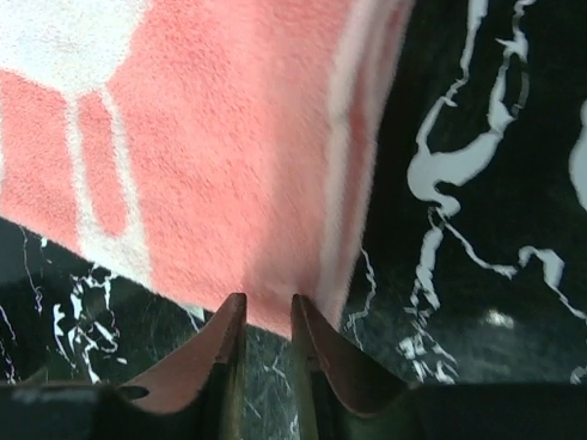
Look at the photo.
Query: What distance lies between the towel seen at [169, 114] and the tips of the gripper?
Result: 66 millimetres
